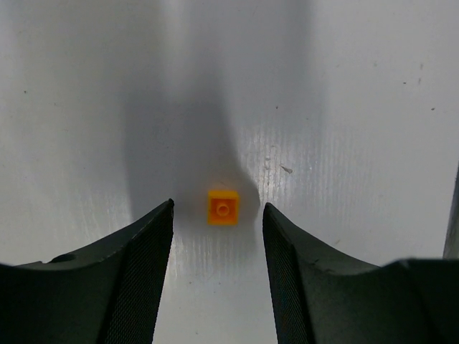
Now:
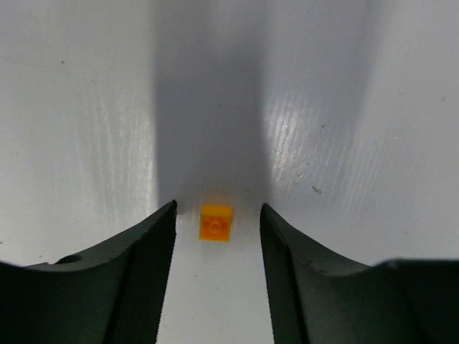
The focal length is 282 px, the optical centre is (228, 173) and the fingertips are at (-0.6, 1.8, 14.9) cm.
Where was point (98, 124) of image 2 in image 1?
[67, 143]
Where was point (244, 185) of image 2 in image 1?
[217, 177]
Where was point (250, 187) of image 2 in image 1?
[224, 178]
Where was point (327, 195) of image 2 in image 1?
[297, 173]
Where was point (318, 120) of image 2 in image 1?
[273, 103]
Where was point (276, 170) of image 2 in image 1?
[244, 156]
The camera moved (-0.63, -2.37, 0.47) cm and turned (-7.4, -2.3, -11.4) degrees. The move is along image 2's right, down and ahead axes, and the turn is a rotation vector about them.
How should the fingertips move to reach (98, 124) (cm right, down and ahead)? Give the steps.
Match in image 1: (67, 143)
Lens distortion: small
Corrected for the turn = (67, 143) rotated by (7.4, 2.3, 11.4) degrees = (90, 76)
Parallax in y = 76 − 124 = -48 px
Pixels from centre = 76 − 173 = -97 px
Depth = (focal length × move down − pixels from centre × move ahead) ÷ parallax = (282 × (-2.37) − (-97) × 0.47) ÷ (-48) = (-668.34 − (-45.59)) ÷ (-48) = -622.75 ÷ (-48) = 13.0 cm
Right of the camera = (x − centre x) × depth ÷ focal length = (98 − 228) × 13.0 ÷ 282 = -6.0 cm
Down from the camera = (y − centre y) × depth ÷ focal length = (124 − 173) × 13.0 ÷ 282 = -2.3 cm
From the fingertips = (right, down, depth) − fingertips = (-6.0, -2.3, 13.0) − (-0.6, 1.8, 14.9) = (-5.4, -4.1, -1.9) cm
Would closing now pinch that exact spot? no
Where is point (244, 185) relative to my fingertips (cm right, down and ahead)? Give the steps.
Match in image 1: (217, 177)
Lens distortion: small
Corrected for the turn = (217, 177) rotated by (7.4, 2.3, 11.4) degrees = (231, 140)
Parallax in y = 140 − 185 = -45 px
Pixels from centre = 140 − 173 = -33 px
Depth = (focal length × move down − pixels from centre × move ahead) ÷ parallax = (282 × (-2.37) − (-33) × 0.47) ÷ (-45) = (-668.34 − (-15.51)) ÷ (-45) = -652.83 ÷ (-45) = 14.5 cm
Right of the camera = (x − centre x) × depth ÷ focal length = (244 − 228) × 14.5 ÷ 282 = 0.8 cm
Down from the camera = (y − centre y) × depth ÷ focal length = (185 − 173) × 14.5 ÷ 282 = 0.6 cm
From the fingertips = (right, down, depth) − fingertips = (0.8, 0.6, 14.5) − (-0.6, 1.8, 14.9) = (1.4, -1.2, -0.4) cm
Would closing now pinch that exact spot? maybe
